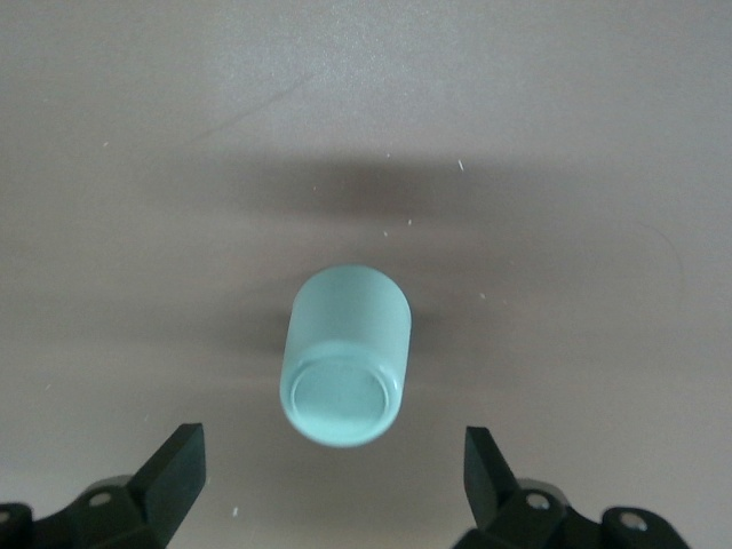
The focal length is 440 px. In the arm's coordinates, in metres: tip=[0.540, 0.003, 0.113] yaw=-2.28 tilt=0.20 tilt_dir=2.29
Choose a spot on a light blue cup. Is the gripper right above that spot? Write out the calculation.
Light blue cup: at (347, 349)
Where the gripper would land: (345, 391)
Gap right in the image ≈ 0.001 m
Gap up in the image ≈ 0.019 m
Image right, in the arm's axes = (cos(yaw), sin(yaw)) = (cos(-2.28), sin(-2.28)) = (-0.651, -0.759)
Image up, in the arm's axes = (-sin(yaw), cos(yaw)) = (0.759, -0.651)
Move = gap right * image right + gap up * image up = 0.001 * (-0.651, -0.759) + 0.019 * (0.759, -0.651) = (0.014, -0.013) m
Goal = tip + move = (0.540, 0.003) + (0.014, -0.013) = (0.554, -0.010) m
Length of the move = sqrt(0.014^2 + (-0.013)^2) = 0.019 m
Lined up (within 0.02 m)? 0.019 < 0.02, so yes
